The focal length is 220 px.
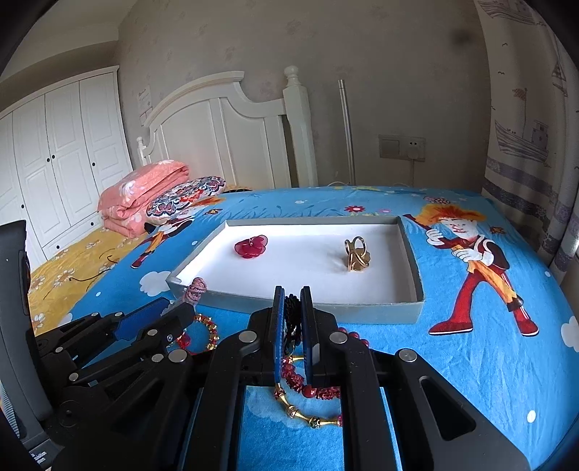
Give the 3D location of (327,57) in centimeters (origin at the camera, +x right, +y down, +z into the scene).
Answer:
(14.0, -70.1, 64.3)

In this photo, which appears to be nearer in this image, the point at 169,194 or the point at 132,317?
the point at 132,317

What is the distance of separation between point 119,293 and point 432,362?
44.5 cm

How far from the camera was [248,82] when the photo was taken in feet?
2.774

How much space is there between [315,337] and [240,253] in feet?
0.825

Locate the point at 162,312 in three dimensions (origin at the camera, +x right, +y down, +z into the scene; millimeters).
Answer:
(-108, 61, 158)

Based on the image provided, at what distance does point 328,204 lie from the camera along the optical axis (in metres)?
0.463

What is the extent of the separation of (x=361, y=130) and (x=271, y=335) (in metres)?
0.847

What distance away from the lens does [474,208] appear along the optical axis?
1.184 ft

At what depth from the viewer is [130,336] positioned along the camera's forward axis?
0.411 ft

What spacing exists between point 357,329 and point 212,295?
15.7 centimetres

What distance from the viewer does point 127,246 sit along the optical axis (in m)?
0.890

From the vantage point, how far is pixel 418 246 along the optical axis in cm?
28.9

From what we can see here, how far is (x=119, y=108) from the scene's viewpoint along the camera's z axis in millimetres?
1470

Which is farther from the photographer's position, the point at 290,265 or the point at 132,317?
the point at 290,265

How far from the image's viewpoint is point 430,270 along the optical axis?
241mm

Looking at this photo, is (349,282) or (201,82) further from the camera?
(201,82)
